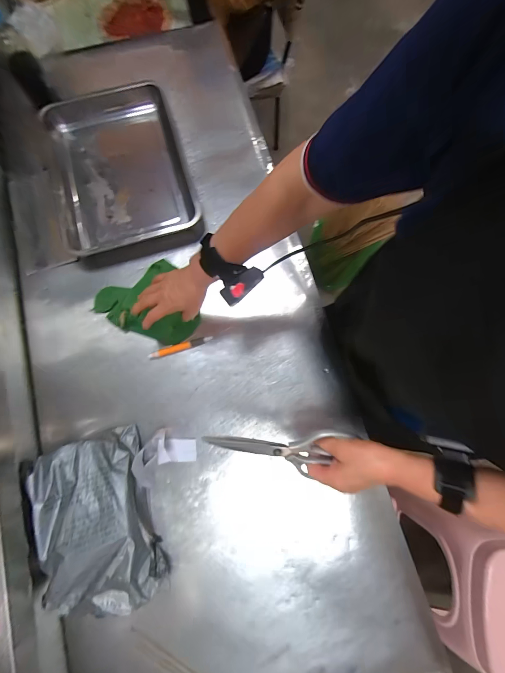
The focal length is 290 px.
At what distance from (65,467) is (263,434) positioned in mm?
341

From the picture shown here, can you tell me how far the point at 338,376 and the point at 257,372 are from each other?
0.524 ft

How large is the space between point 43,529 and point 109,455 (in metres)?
0.14

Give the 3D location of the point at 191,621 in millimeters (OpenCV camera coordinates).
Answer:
(-102, 474, 482)

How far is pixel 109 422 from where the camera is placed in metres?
0.54

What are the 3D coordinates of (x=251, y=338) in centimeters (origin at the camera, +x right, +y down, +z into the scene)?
(-0.1, 0.5, 58.6)

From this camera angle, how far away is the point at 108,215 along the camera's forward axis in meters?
0.65

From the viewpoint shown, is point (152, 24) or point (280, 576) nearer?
point (280, 576)

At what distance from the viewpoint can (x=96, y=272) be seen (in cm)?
61.7

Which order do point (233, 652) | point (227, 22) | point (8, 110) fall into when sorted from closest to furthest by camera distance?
point (233, 652)
point (8, 110)
point (227, 22)

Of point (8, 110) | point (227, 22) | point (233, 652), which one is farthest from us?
point (227, 22)

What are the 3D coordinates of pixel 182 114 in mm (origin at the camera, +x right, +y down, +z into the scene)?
(-163, -518, 677)

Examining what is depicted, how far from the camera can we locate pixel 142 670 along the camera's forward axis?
0.47m

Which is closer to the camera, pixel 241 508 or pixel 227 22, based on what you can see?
pixel 241 508

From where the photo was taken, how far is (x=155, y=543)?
1.616 feet

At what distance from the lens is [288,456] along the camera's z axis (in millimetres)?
400

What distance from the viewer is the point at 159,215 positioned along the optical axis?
65.5cm

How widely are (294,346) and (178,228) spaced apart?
1.107 ft

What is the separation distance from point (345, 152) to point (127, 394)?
51.3 cm

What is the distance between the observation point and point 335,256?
42.33 inches

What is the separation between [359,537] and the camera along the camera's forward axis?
19.86 inches

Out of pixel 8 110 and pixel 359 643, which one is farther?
pixel 8 110

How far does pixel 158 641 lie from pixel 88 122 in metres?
1.05
